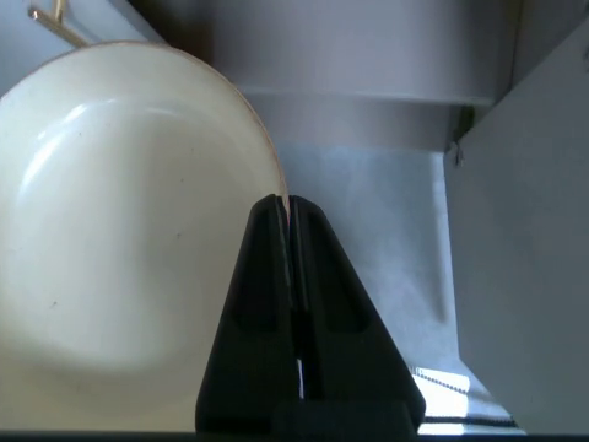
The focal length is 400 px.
Which of these two is further from the camera: the spot at (457, 66), the spot at (398, 209)?
The spot at (398, 209).
Between the spot at (328, 109) and the spot at (473, 173), which is at greater depth?
The spot at (328, 109).
For the log: distance between the spot at (538, 19) and the spot at (473, 173)? Use centimeters. Round it.
Approx. 21 cm.
From the camera, how far is the spot at (431, 367)? Use centimeters. Round it.
Approx. 89 cm.
i need the depth for the spot at (538, 19)
Use centimeters. Round it.
Approx. 43 cm.
Depth of the spot at (340, 220) from the viewer? Use centimeters. Round it.
Approx. 93 cm.
Checking: how far is the spot at (340, 220) from the spot at (398, 209)? Use centimeters. Round it.
Approx. 13 cm.
What distance separates the spot at (431, 367) from the spot at (328, 109)? Use centimeters. Round it.
Approx. 58 cm.
